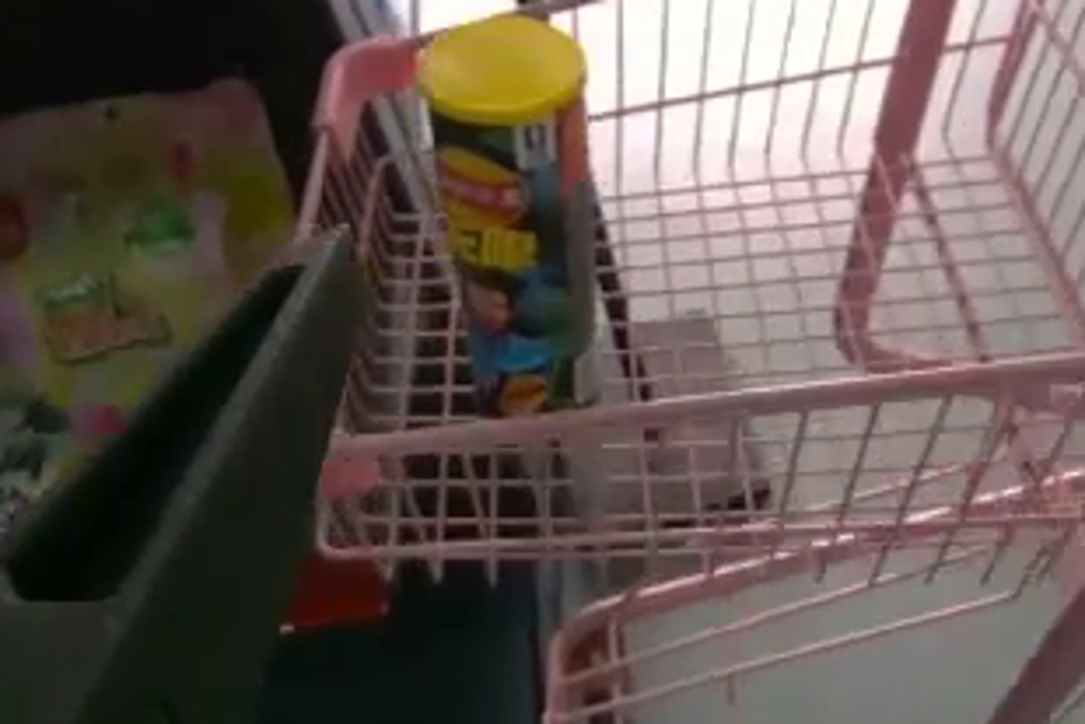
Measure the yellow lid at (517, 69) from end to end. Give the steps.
Real size: about 6.6 cm
Edges: (421, 69), (582, 69)
Size in the image = 582 - 421 = 161 px
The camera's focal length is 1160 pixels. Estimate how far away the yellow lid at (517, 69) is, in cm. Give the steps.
Depth = focal length * real size / size in the image = 1160 * 6.6 / 161 = 47.6 cm
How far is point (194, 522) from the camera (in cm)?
8.4
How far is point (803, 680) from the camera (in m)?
1.160
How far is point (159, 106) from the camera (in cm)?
68.7
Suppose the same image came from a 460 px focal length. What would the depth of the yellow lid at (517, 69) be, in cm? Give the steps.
Depth = focal length * real size / size in the image = 460 * 6.6 / 161 = 18.9 cm
